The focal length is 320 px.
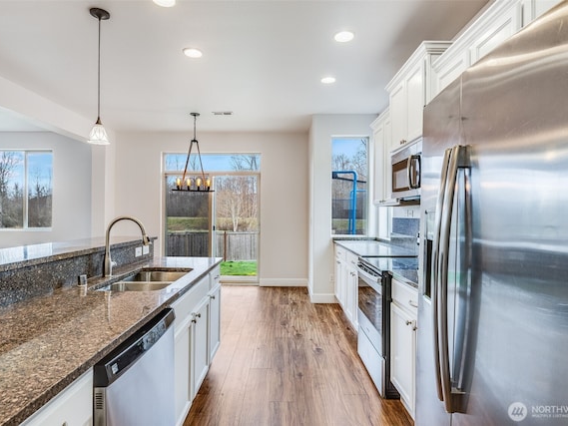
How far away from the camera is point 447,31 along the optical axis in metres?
2.59

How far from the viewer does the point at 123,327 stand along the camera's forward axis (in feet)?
3.69

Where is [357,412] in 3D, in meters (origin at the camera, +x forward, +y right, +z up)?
(2.14, 0.50, -1.34)

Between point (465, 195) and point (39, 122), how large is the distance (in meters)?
5.12

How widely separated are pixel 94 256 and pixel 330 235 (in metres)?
3.38

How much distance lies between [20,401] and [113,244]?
5.63 ft

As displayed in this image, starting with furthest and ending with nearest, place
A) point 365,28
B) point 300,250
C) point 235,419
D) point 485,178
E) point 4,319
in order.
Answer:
point 300,250
point 365,28
point 235,419
point 4,319
point 485,178

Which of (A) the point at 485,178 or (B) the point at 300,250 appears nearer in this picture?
(A) the point at 485,178

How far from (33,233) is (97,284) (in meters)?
5.57

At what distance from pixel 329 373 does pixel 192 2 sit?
3.03 meters

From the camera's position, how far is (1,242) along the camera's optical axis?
5.95 meters

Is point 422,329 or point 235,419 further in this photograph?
point 235,419

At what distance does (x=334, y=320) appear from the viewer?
157 inches

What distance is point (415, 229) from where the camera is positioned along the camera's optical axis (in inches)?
136

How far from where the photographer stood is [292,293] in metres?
5.30

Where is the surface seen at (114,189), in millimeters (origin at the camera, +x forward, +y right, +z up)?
(5850, -3162, 446)

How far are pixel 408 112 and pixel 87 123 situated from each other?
16.4 ft

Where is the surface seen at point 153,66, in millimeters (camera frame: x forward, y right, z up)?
(3182, -1324, 1483)

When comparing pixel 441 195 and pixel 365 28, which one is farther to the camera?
pixel 365 28

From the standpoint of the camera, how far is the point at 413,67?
96.7 inches

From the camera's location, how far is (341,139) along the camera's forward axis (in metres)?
4.92

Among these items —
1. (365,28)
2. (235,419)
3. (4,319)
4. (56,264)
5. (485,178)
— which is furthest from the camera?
(365,28)

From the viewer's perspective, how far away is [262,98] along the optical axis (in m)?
4.10
